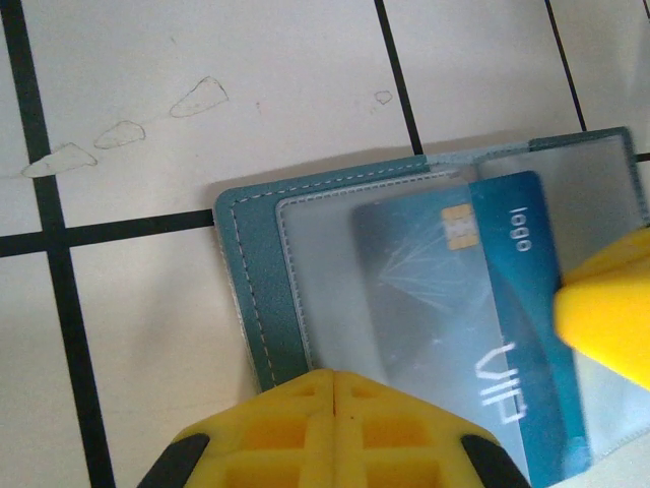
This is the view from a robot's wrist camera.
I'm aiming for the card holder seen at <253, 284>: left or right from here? Left.
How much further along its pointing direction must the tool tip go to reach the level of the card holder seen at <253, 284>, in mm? 8mm.
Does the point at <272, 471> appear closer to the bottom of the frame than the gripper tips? Yes.
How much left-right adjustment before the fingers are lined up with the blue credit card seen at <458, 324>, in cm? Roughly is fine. 3cm to the right.
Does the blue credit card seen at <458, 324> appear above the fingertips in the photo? Yes.
